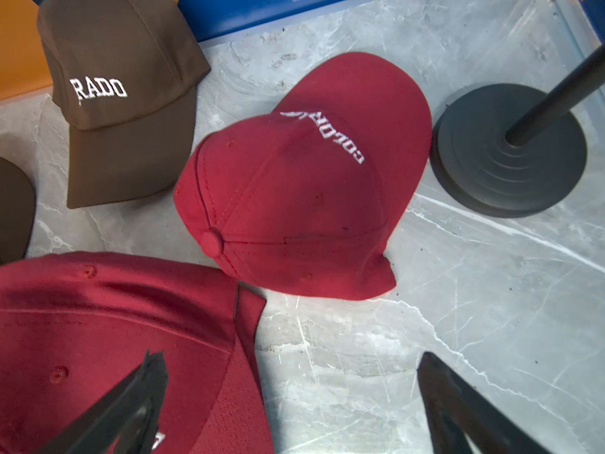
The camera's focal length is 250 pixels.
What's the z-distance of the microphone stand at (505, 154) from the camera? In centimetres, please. Approximately 21.7 centimetres.
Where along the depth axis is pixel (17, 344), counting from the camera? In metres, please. Maybe 0.120 metres.
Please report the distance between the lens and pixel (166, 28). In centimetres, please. About 24.3 centimetres.
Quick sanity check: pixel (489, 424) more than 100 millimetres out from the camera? no
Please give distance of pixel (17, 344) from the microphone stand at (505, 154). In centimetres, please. approx 34.0 centimetres
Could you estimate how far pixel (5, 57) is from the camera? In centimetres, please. 30.6 centimetres from the camera.
